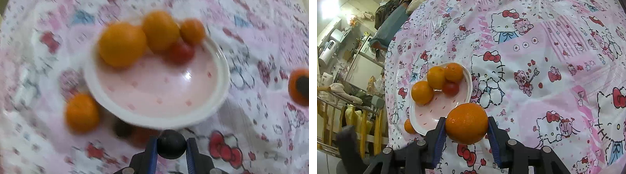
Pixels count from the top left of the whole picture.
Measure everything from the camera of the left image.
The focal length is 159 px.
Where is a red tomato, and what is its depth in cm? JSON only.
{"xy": [179, 52], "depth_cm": 21.7}
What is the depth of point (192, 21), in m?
0.216
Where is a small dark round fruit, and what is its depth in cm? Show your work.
Position in the image: (171, 144)
Edges: (170, 159), (173, 130)
Apparent size = sqrt((173 - 170)^2 + (159 - 130)^2) = 29 px
True size: about 2.2 cm
Depth = focal length * true size / apparent size = 159 * 2.2 / 29 = 12.1 cm
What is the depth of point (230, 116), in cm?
20.9
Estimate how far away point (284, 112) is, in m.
0.225
